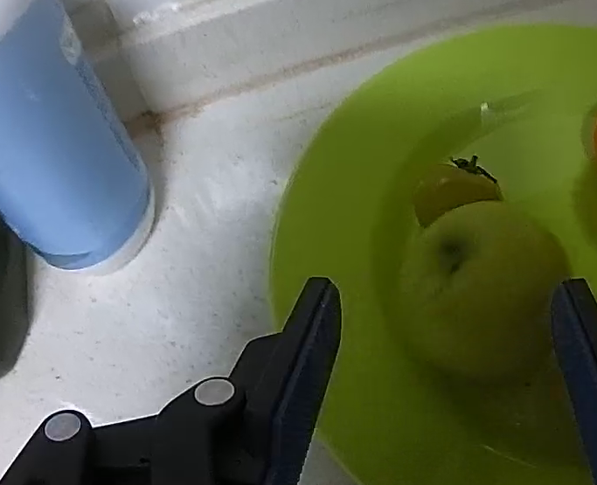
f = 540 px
The camera is separated from pixel x=128, y=366 by 19.1 centimeters.
Comparing pixel x=456, y=322 and pixel x=512, y=58, the smaller distance from the camera belongs to pixel x=456, y=322.
Along the camera's viewing axis, pixel x=144, y=458 is 7.7 centimeters out.
In this image, the depth of pixel x=416, y=42 is roughly 24.8 centimeters.
Relative to the camera, pixel x=70, y=43 sits at a depth of 15.0 centimeters.
